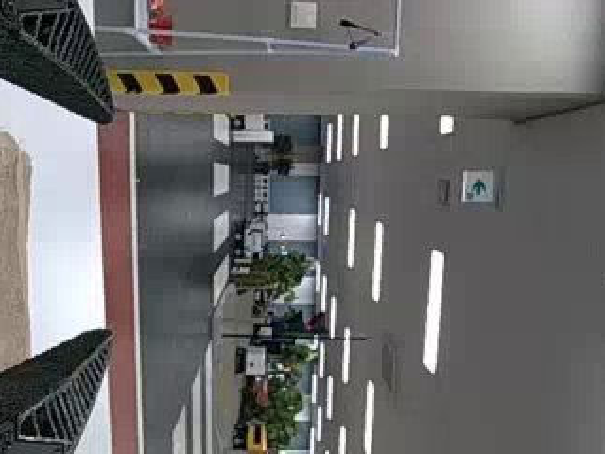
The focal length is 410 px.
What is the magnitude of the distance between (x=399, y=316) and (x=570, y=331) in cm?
326.5

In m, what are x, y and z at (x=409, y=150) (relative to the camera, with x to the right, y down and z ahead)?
(1.351, -0.980, 5.313)

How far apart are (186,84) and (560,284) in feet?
7.720

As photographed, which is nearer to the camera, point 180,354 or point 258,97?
point 258,97

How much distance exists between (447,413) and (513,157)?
2470 millimetres

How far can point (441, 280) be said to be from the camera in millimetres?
4174

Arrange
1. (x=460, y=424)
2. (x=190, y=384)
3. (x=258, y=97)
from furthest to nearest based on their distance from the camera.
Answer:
1. (x=190, y=384)
2. (x=460, y=424)
3. (x=258, y=97)

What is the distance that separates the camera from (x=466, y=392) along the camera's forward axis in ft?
11.790

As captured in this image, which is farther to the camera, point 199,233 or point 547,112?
point 199,233

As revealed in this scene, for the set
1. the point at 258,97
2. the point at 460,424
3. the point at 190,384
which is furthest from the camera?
the point at 190,384

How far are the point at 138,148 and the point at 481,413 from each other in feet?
11.186

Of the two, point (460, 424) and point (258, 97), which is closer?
point (258, 97)

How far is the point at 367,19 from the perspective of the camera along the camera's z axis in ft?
6.536

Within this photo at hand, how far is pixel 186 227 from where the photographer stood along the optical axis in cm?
476.4

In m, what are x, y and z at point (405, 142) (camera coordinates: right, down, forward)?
(1.351, -1.116, 5.507)

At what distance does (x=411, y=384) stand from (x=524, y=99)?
3795 mm

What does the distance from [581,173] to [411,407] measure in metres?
3.630

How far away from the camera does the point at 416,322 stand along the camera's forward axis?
16.032 feet

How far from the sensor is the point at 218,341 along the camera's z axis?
6.856m

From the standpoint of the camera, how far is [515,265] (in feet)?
9.549

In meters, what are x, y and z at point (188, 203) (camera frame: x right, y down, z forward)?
(-1.371, -0.284, 4.812)

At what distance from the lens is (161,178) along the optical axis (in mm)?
3740

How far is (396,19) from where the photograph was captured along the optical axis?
6.526ft
